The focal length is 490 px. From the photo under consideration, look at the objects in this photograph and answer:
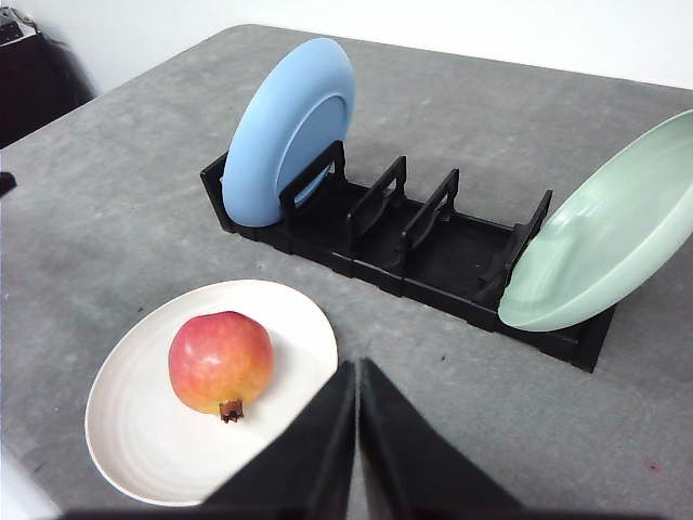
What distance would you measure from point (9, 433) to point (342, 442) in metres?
0.442

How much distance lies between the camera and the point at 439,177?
1.905 ft

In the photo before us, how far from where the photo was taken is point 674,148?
1.173 ft

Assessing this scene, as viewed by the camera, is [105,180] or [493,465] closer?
[493,465]

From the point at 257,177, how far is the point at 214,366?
169 mm

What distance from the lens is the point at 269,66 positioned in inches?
33.81

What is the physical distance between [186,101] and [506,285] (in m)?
0.622

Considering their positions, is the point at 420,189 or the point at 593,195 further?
the point at 420,189

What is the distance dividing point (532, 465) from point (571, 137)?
416 millimetres

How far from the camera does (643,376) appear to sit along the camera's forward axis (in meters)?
0.374

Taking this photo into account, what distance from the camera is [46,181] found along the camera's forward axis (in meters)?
0.676

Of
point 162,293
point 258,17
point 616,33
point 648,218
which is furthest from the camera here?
point 258,17

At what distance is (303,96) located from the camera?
0.417 metres

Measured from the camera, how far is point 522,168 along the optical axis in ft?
1.876

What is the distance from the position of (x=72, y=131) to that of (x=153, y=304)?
0.446 metres

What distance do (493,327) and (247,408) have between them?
21.3 centimetres

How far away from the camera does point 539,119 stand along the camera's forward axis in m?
0.637

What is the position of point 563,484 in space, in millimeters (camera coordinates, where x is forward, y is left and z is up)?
(327, -138, -150)

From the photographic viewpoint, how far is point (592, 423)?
0.353 meters

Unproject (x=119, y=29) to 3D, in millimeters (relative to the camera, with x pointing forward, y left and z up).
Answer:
(1281, 615, 596)

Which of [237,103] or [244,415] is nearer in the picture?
[244,415]

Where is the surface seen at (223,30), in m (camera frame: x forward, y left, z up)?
(1.011, 0.272, 0.468)

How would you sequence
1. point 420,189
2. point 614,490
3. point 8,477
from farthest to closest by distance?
point 420,189
point 8,477
point 614,490
